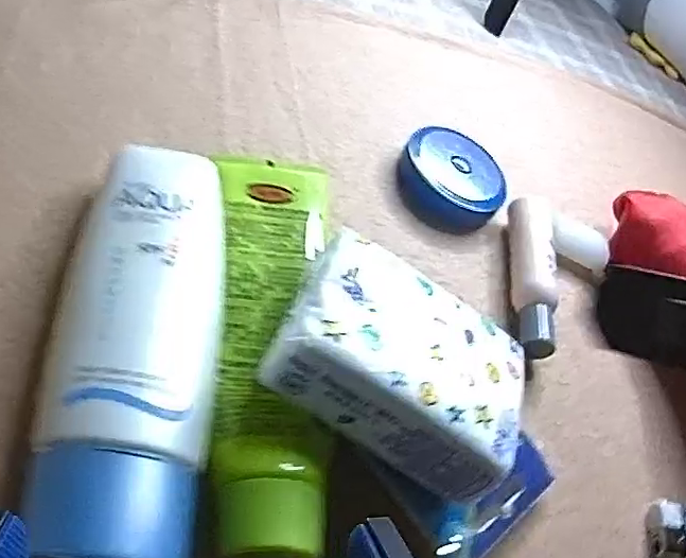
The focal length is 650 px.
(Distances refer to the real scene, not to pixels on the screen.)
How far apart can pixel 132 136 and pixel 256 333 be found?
101mm

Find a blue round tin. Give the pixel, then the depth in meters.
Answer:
(452, 177), 0.278 meters

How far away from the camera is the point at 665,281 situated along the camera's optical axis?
0.131 m

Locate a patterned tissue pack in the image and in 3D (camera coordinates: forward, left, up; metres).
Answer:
(397, 361), at (0.173, -0.015, -0.021)

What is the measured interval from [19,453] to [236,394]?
0.215 ft

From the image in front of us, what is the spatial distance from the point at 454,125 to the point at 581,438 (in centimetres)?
16.2

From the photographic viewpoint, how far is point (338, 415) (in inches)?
6.96

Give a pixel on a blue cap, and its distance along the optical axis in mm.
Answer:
[111, 510], 141 mm

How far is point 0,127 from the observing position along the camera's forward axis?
0.734ft

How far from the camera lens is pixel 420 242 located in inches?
10.52

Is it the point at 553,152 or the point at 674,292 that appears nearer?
the point at 674,292

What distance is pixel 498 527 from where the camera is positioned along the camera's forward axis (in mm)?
201

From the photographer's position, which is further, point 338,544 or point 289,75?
point 289,75

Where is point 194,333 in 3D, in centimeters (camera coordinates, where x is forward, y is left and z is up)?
(17.8, 4.1, -1.5)

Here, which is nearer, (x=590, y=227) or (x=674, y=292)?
(x=674, y=292)

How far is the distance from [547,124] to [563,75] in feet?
0.236

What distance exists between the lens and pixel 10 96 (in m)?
0.235

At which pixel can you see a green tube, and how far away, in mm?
[263, 291], 211 mm

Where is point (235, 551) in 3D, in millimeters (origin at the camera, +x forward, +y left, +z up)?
(155, 25, -69)

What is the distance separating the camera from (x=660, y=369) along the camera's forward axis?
288mm

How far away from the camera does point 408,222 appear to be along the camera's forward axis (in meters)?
0.271
